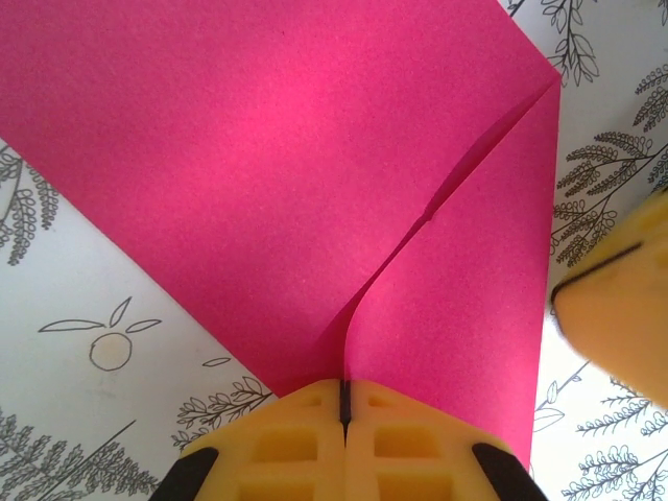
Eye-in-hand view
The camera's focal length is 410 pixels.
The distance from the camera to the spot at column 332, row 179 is 89 mm.
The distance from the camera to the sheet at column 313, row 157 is 87 mm.
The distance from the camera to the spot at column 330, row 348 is 93 mm.
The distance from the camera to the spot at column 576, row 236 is 104 mm.
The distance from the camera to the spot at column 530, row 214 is 99 mm.
